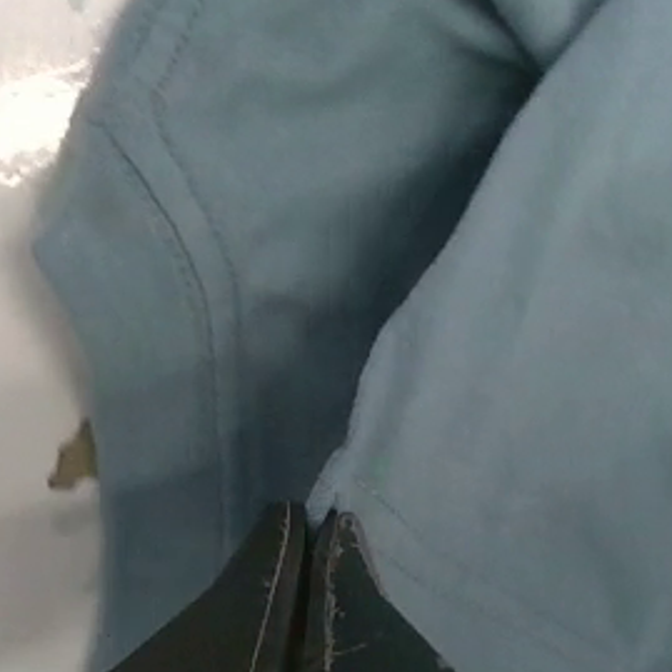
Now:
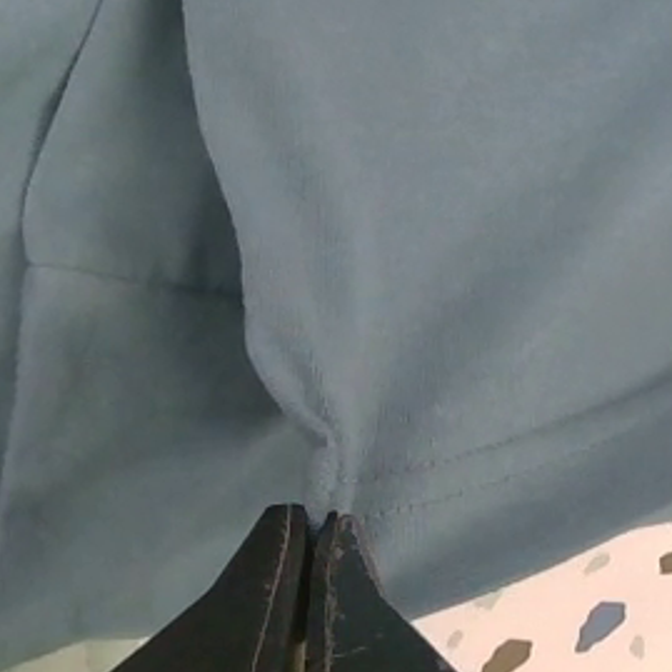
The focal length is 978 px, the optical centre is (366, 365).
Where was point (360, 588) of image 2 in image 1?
on the gripper
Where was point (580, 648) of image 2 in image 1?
out of view
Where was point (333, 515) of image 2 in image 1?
on the gripper
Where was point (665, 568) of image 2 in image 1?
out of view
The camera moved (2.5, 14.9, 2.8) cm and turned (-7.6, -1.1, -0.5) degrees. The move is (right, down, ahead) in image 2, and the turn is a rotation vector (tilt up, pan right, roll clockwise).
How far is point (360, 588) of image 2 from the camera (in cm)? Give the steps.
Same point in image 1: it moves with the camera, so can't triangulate
Estimated depth ~ 10.8 cm
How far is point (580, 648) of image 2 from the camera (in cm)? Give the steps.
Same point in image 1: out of view, so can't triangulate
Estimated depth ~ 27.7 cm
